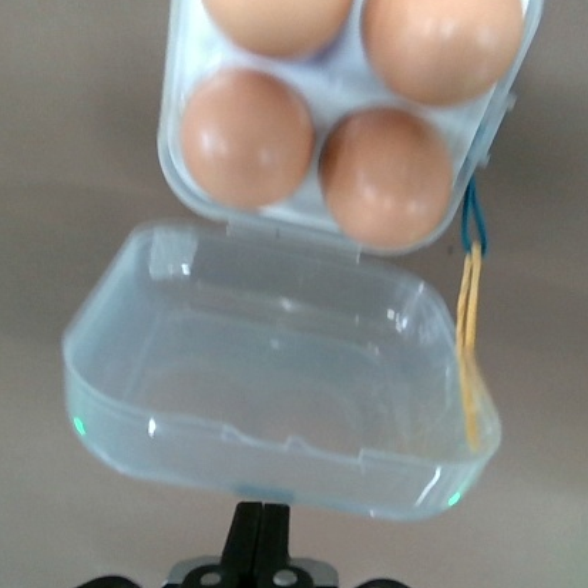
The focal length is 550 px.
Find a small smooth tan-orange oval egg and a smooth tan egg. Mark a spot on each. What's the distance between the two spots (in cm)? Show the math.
Small smooth tan-orange oval egg: pixel (440, 37), depth ≈ 13.8 cm
Smooth tan egg: pixel (279, 19), depth ≈ 13.7 cm
Gap in the image plane ≈ 4.1 cm
Depth gap = 13.8 − 13.7 = 0.1 cm
Straight-line distance = √(gap in the image plane² + depth gap²) = √(4.1² + 0.1²) = 4.1 cm
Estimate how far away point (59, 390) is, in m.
0.272
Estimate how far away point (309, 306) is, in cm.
22.2
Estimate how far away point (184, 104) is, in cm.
16.6
